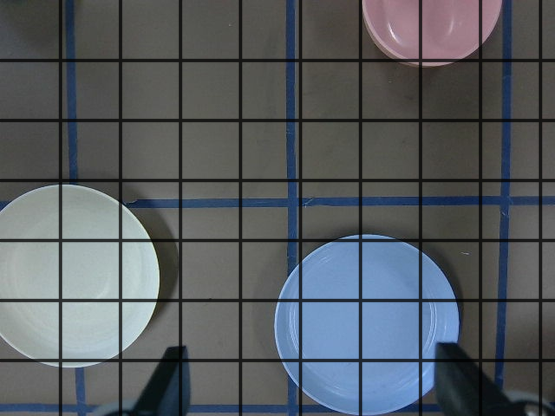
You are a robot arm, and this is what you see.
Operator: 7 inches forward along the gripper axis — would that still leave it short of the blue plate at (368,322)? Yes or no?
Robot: Yes
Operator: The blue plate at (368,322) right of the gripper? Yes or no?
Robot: Yes
